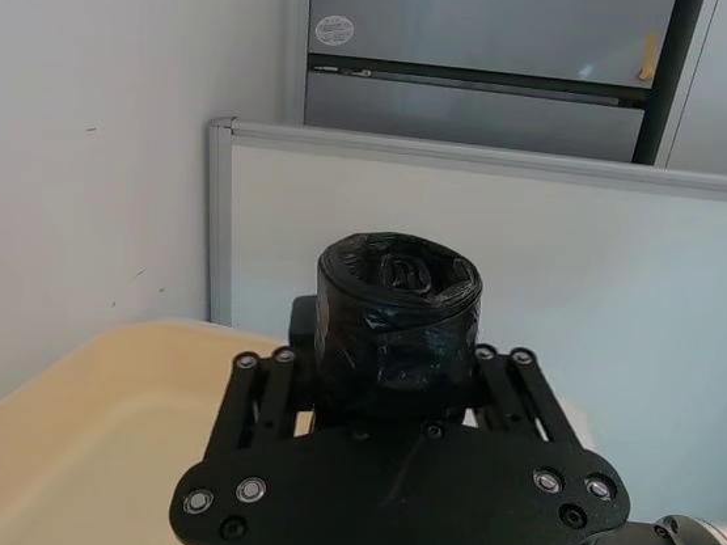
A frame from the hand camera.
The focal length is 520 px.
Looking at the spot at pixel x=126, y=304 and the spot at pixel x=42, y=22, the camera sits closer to the spot at pixel x=42, y=22.
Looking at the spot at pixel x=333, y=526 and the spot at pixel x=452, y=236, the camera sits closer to the spot at pixel x=333, y=526.
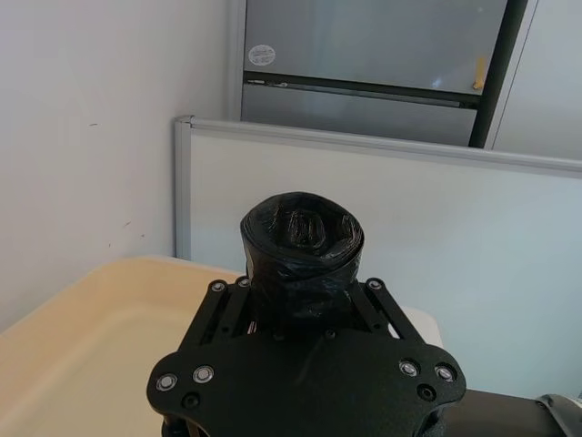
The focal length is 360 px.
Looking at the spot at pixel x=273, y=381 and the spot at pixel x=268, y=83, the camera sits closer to the spot at pixel x=273, y=381.
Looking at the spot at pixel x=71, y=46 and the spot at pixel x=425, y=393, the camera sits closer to the spot at pixel x=425, y=393.
